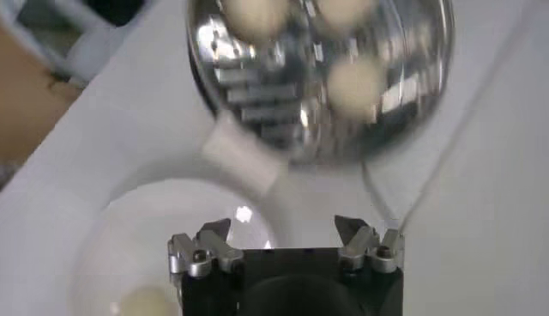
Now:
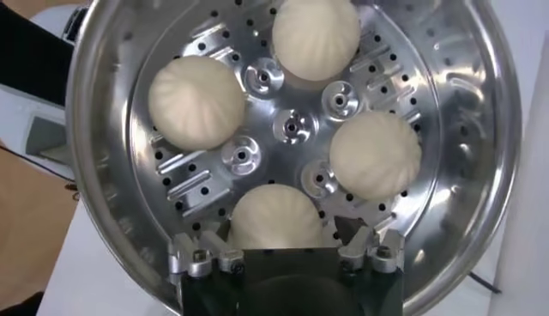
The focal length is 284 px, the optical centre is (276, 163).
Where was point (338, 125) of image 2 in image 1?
[340, 60]
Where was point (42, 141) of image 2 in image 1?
[34, 17]
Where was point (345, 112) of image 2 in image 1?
[347, 53]
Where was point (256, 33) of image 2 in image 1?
out of view
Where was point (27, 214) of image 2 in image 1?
out of view
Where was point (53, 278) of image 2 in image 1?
[66, 117]
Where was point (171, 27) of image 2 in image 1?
out of view
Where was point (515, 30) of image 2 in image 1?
[470, 63]
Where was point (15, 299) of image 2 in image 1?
out of view
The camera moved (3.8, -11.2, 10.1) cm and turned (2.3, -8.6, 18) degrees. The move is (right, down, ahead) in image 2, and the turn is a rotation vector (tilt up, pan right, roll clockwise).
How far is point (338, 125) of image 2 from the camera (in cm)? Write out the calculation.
Same point in image 1: (340, 60)
Lens distortion: small
Without the rotation = (340, 60) rotated by (-2.3, 8.6, -18) degrees = (350, 47)
Parallax in y = 47 - 125 = -78 px
Pixels from centre = 47 - 163 = -116 px
Depth = (focal length * move down - pixels from centre * move ahead) / parallax = (284 * (-11.2) - (-116) * 10.1) / (-78) = (-3180.8 - (-1171.6)) / (-78) = -2009.2 / (-78) = 25.8 cm
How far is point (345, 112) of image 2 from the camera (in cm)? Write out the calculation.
Same point in image 1: (347, 53)
Lens distortion: small
Without the rotation = (347, 53) rotated by (-2.3, 8.6, -18) degrees = (355, 38)
Parallax in y = 38 - 112 = -74 px
Pixels from centre = 38 - 163 = -125 px
Depth = (focal length * move down - pixels from centre * move ahead) / parallax = (284 * (-11.2) - (-125) * 10.1) / (-74) = (-3180.8 - (-1262.5)) / (-74) = -1918.3 / (-74) = 25.9 cm
